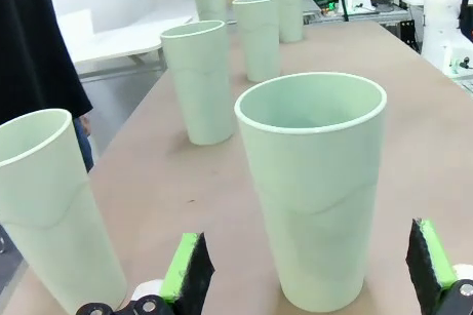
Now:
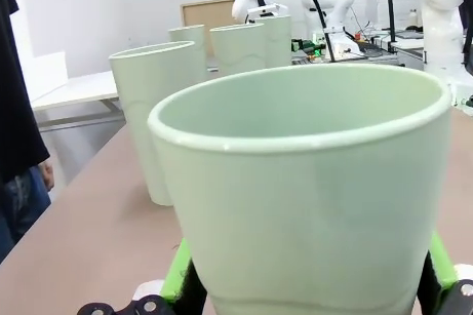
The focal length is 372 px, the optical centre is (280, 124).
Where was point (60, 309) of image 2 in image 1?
[130, 219]
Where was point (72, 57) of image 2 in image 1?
[98, 13]
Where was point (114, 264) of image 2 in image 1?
[167, 187]
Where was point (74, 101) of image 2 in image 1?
[105, 57]
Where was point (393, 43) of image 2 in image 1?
out of view
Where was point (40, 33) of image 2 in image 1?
out of view
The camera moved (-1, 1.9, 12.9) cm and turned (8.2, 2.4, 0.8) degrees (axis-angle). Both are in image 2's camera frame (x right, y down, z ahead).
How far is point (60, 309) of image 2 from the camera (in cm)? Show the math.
Match in image 1: (130, 219)
Lens distortion: too large to triangulate
Depth ≈ 22.3 cm
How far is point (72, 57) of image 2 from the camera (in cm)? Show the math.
Match in image 1: (98, 13)
Lens distortion: too large to triangulate
Depth ≈ 205.2 cm
